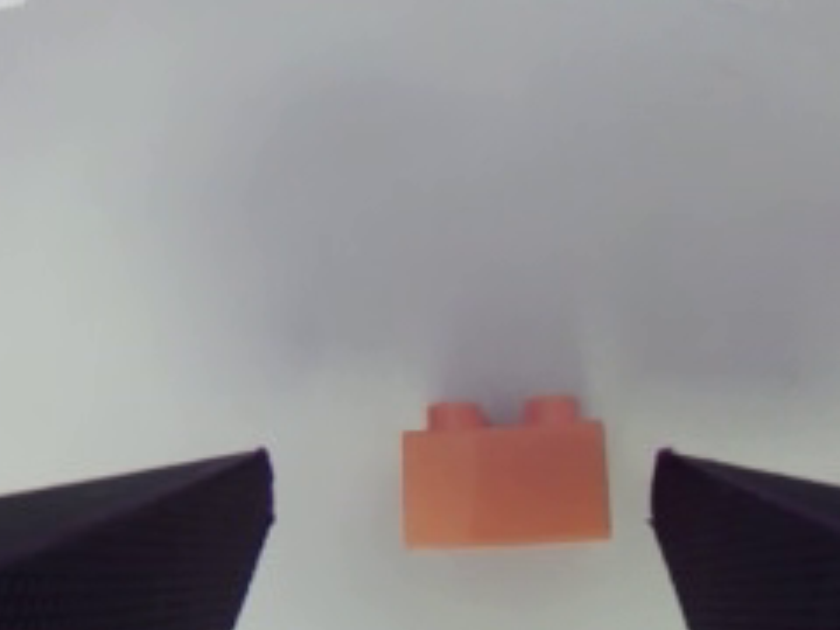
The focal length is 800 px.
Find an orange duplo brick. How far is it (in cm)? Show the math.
Location: (505, 477)
Opposite edges: (404, 478), (603, 466)
Apparent size = √((603 − 404)² + (478 − 466)²) = 199 px
Actual size ≈ 3.0 cm
Depth = focal length × actual size ÷ apparent size = 800 × 3.0 ÷ 199 = 12.1 cm
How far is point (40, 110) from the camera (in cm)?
18.2
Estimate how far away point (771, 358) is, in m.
0.149
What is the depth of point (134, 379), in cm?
16.0
